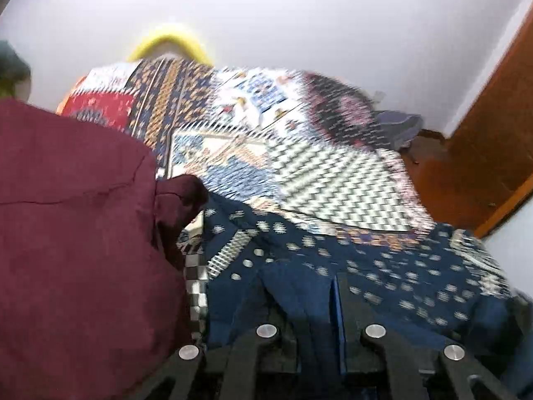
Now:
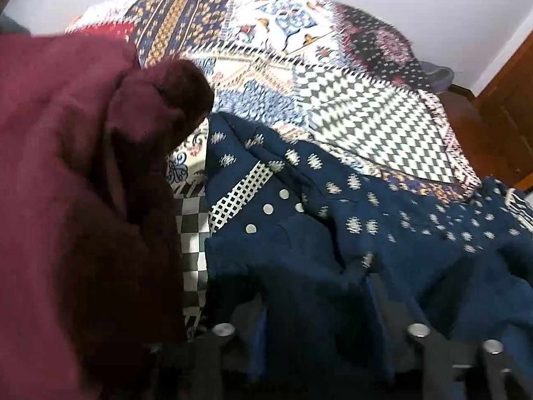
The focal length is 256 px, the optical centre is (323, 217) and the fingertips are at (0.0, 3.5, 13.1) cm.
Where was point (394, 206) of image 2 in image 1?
[343, 257]
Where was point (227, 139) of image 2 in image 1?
[217, 214]
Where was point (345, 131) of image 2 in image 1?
[308, 197]
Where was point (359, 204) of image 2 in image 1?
[313, 257]
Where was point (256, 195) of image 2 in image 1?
[239, 253]
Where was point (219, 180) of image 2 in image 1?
[212, 243]
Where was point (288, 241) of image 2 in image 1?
[263, 285]
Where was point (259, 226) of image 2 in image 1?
[241, 275]
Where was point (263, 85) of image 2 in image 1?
[241, 161]
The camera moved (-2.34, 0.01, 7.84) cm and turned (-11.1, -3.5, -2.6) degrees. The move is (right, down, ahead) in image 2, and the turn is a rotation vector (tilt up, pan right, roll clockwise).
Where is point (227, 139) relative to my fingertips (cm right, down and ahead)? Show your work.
In image 1: (217, 214)
Lens distortion: too large to triangulate
Depth by eye ≈ 17.4 cm
Right of the camera ≈ -7.1 cm
Down from the camera ≈ -5.8 cm
From the fingertips = (right, down, depth) − fingertips = (-7.1, -5.8, 17.4) − (0.0, 3.5, 13.1) = (-7.1, -9.3, 4.3) cm
Is that point where the fingertips would close? no
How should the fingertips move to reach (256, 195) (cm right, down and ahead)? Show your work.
In image 1: (239, 253)
Lens distortion: small
Corrected for the turn = (239, 253) rotated by (11.1, 3.5, 2.6) degrees = (256, 200)
Shift in y = 200 − 195 = 5 px, too small to triangulate
Depth by eye ≈ 17.7 cm
Right of the camera = (x − centre x) × depth / focal length = (256 − 323) × 17.7 / 256 = -4.6 cm
Down from the camera = (y − centre y) × depth / focal length = (195 − 217) × 17.7 / 256 = -1.5 cm
From the fingertips = (right, down, depth) − fingertips = (-4.6, -1.5, 17.7) − (0.0, 3.5, 13.1) = (-4.6, -5.0, 4.6) cm
Is that point where the fingertips would close? no
